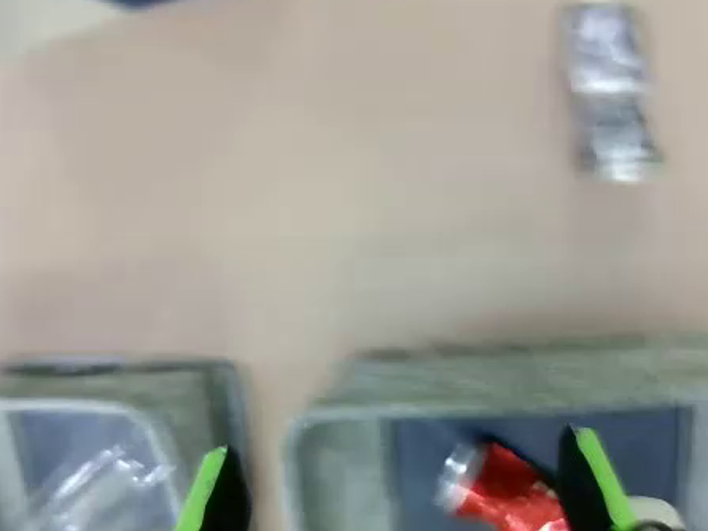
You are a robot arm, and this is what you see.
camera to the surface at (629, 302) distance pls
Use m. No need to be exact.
0.35 m
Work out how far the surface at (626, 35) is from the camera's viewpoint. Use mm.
304 mm
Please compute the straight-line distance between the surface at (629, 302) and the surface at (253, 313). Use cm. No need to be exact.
26 cm
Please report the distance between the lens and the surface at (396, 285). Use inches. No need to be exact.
15 in
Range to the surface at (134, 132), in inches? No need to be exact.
18 in
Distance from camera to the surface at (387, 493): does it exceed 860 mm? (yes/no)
no
